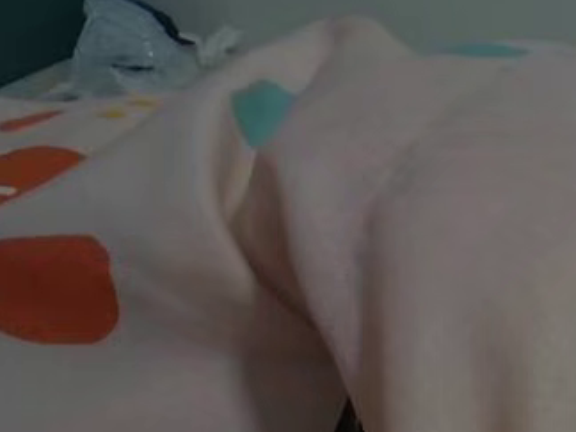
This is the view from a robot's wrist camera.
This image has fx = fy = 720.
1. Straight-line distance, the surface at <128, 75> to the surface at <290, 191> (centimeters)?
Best guess: 100.5 centimeters.
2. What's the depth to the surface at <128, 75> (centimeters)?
The surface at <128, 75> sits about 106.8 centimeters away.
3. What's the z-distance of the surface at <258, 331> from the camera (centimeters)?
Roughly 11.5 centimeters.
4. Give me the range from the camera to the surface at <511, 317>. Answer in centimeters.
About 7.0 centimeters from the camera.
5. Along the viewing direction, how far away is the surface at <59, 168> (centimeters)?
Somewhere near 15.9 centimeters.
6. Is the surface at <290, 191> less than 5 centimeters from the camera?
No
